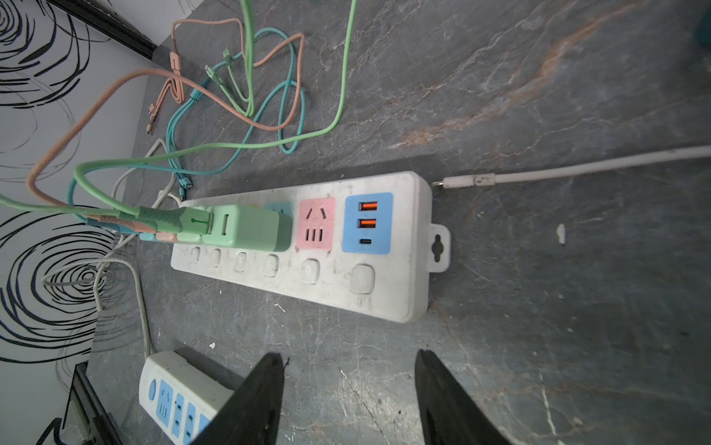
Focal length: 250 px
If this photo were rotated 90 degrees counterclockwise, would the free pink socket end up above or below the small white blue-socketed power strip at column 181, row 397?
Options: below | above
above
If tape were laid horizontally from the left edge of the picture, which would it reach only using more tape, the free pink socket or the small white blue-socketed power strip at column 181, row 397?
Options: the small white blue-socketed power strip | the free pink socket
the free pink socket
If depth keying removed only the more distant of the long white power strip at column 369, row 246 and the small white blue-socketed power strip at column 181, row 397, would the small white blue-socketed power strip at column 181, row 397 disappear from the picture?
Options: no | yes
yes
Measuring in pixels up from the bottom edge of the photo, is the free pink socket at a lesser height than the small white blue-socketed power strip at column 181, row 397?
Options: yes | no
no
